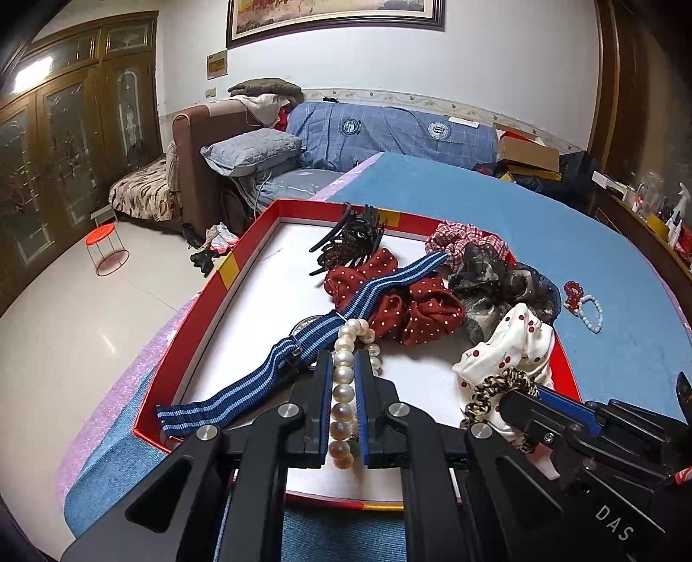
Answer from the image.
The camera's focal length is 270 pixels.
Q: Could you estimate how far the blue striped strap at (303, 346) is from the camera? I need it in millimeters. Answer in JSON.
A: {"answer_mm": 153}
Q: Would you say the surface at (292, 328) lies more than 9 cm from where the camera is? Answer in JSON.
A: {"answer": true}
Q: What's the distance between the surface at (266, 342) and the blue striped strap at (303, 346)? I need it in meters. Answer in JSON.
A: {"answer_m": 0.036}
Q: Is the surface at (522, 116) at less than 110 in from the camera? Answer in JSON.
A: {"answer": true}
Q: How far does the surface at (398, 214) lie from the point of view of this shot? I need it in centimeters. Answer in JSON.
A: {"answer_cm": 27.9}
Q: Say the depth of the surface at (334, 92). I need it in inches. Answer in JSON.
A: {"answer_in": 65.5}
